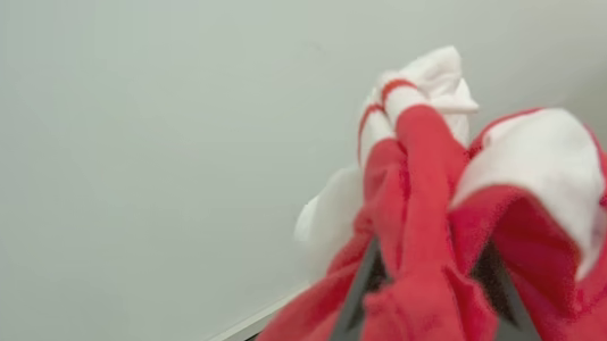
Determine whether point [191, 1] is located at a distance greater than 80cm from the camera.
No.

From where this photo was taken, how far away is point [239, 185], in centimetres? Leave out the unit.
76.1

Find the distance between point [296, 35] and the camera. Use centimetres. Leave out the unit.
73.0

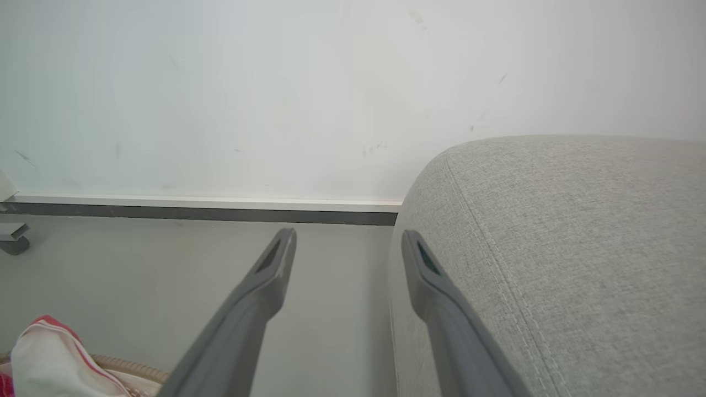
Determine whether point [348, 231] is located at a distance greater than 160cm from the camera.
No.

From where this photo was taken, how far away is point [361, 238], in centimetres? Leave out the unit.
66.0

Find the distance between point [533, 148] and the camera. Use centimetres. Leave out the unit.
25.4

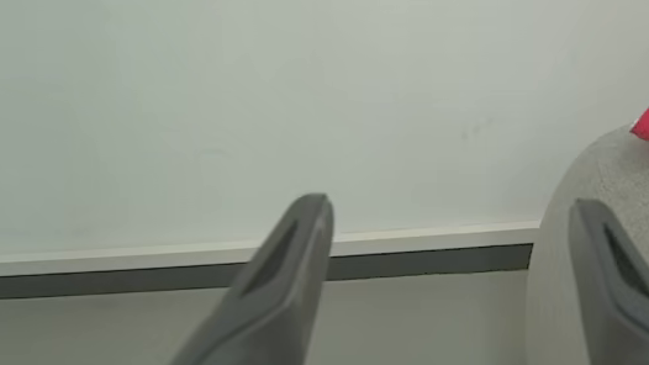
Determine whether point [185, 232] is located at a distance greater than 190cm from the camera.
No.

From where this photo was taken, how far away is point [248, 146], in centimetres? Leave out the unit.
71.2

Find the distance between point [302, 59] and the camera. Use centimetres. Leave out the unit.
64.3

